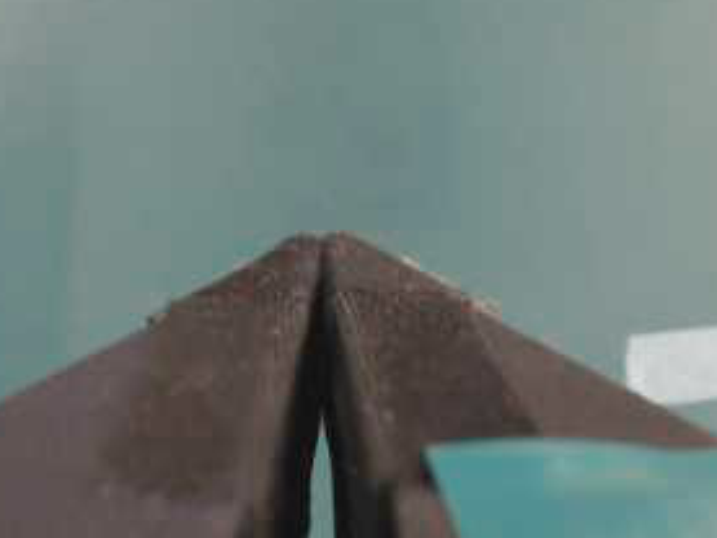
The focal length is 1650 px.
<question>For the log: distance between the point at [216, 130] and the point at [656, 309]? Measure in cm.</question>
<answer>11 cm</answer>
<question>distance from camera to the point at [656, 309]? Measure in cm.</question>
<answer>35 cm</answer>
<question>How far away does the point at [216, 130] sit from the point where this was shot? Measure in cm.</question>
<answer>37 cm</answer>
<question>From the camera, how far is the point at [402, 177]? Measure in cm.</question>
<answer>37 cm</answer>
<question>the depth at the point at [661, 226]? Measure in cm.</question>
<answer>37 cm</answer>
